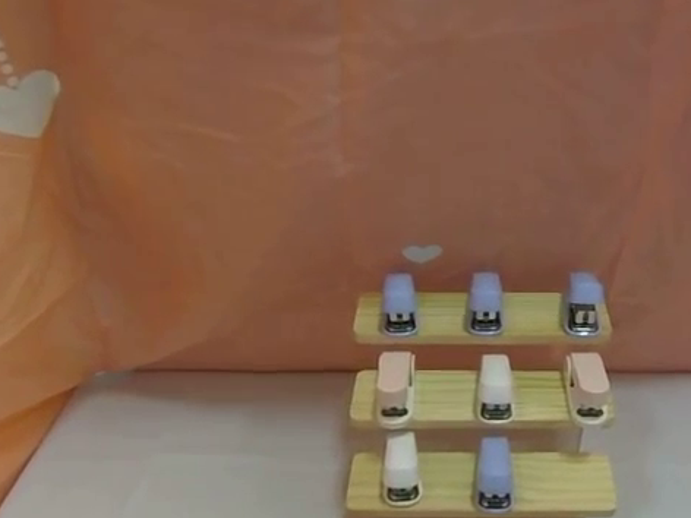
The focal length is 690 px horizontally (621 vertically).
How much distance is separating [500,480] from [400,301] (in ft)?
0.533

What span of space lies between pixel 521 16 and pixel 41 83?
0.323 m

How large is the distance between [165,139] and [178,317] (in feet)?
0.642

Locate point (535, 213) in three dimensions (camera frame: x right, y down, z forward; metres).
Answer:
(0.144, -0.039, 0.514)

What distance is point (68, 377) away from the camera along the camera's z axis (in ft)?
2.308

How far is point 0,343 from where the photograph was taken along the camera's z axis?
0.569 meters

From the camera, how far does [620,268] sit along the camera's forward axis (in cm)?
55.3

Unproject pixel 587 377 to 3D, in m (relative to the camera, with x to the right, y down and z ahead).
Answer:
(0.174, 0.096, 0.479)

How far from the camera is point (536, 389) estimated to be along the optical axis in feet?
1.719

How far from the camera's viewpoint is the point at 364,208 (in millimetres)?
510

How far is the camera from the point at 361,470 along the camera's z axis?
53.2 centimetres

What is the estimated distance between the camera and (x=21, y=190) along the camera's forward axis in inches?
20.84

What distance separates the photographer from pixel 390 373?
1.666ft

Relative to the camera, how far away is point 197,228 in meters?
0.558

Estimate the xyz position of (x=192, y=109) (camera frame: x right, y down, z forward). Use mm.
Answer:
(-98, -108, 482)

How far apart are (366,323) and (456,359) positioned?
86mm
